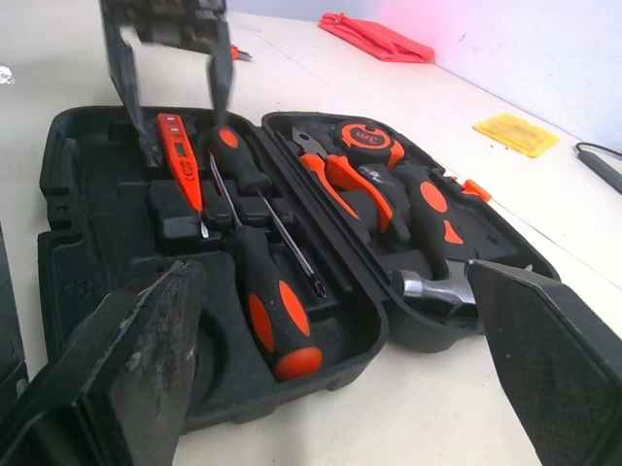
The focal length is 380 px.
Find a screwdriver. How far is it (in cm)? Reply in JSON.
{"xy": [178, 149], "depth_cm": 25.6}
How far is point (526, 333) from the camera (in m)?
0.07
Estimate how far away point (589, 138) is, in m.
0.65
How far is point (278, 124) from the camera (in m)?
0.34
